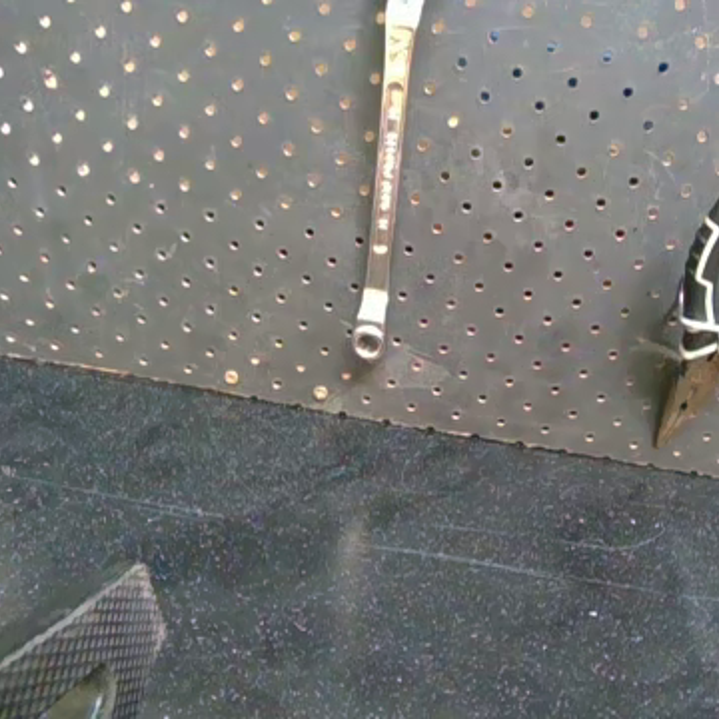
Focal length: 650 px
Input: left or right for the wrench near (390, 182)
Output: left
